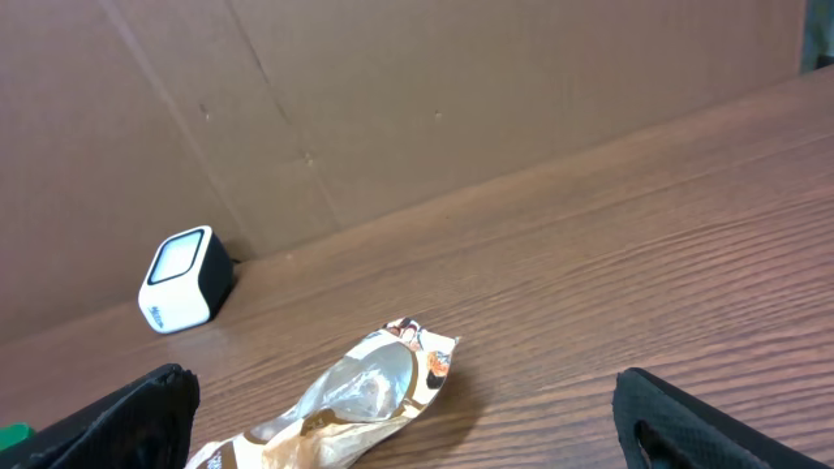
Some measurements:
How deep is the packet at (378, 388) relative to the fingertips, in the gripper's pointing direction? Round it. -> 0.13 metres
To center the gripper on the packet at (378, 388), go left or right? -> left
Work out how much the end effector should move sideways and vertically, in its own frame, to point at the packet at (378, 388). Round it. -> 0.02 metres left, 0.13 metres down
